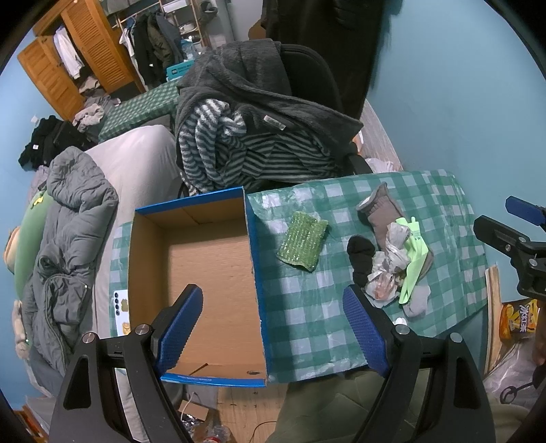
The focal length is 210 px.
Question: From the surface at (x=214, y=105), how far is the box seen at (x=205, y=273) (mm)?
Answer: 377 mm

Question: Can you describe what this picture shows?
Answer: A bedroom seen from above, with a table holding an open cardboard box and several crumpled cloths, a chair draped with clothes, a bed to the left, and black gripper parts at the edges.

Question: Please determine whether the surface at (x=199, y=380) is closer to the camera than the surface at (x=213, y=360). Reply YES or NO.
Answer: YES

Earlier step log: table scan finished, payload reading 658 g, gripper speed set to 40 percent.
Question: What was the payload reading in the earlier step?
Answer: The payload reading was 658 g.

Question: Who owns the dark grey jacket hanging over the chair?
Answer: The photo can't tell me that.

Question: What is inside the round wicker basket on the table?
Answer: The container on the table isn't a round wicker basket but a rectangular cardboard box, and it looks empty.

Question: Give the depth of the box seen at (x=205, y=273) relative to the camera. Use mm.
Answer: 401 mm

